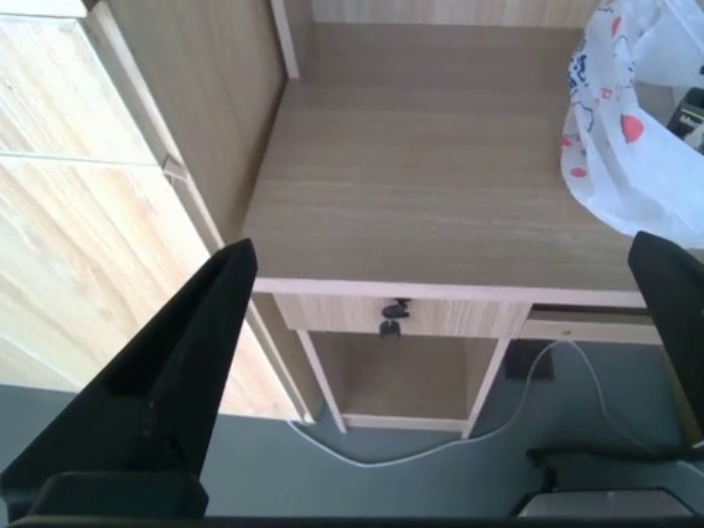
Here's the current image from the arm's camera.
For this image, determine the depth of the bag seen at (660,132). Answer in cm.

~41.8 centimeters

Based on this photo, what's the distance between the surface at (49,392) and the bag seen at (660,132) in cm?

~137.5 centimeters

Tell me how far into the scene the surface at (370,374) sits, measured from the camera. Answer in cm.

~102.4 centimeters

